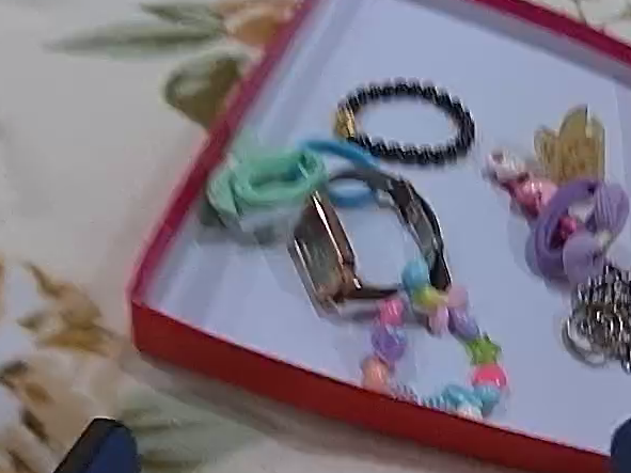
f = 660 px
Quick question, how long is the purple scrunchie, in centimetres? Just the number.
Answer:
4.8
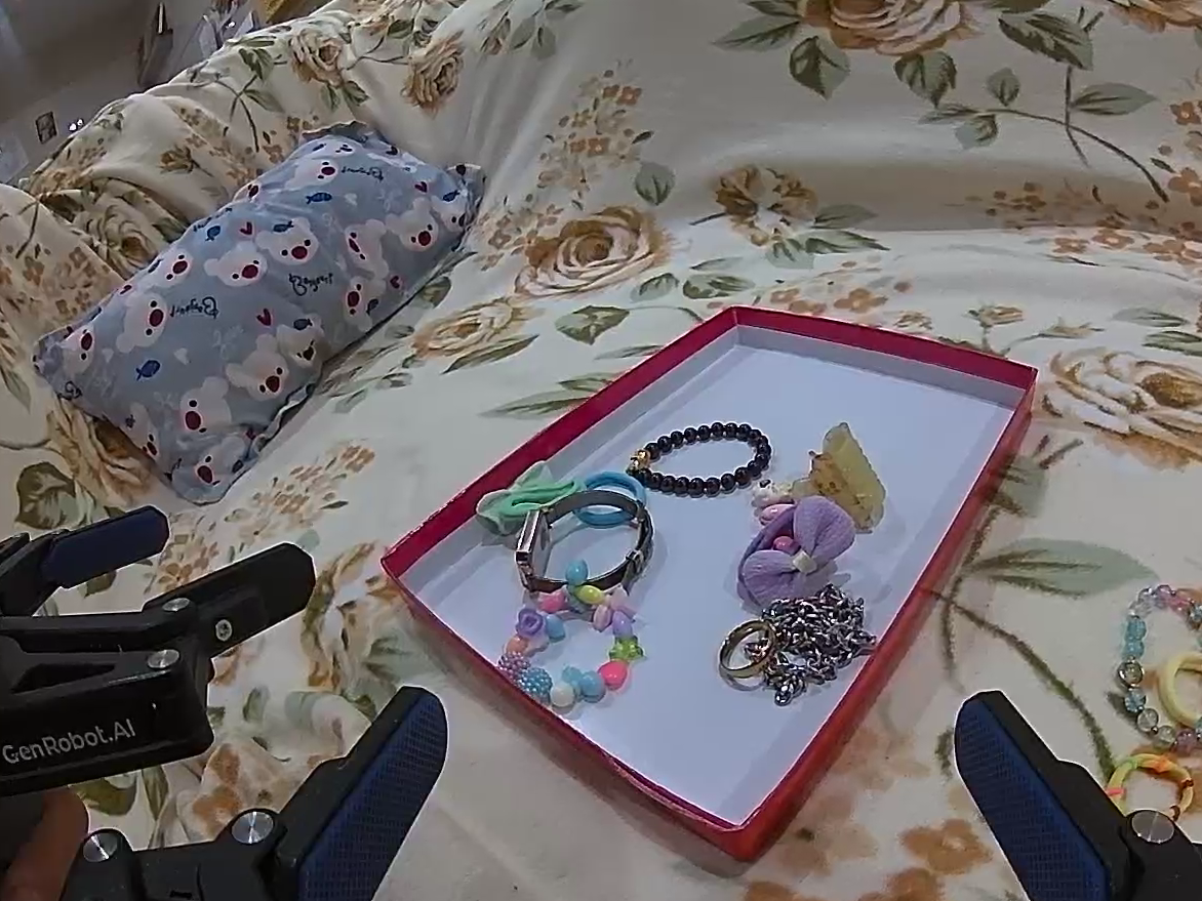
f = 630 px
Quick question, how long is the purple bow, in centimetres? Just the number.
Answer:
4.9
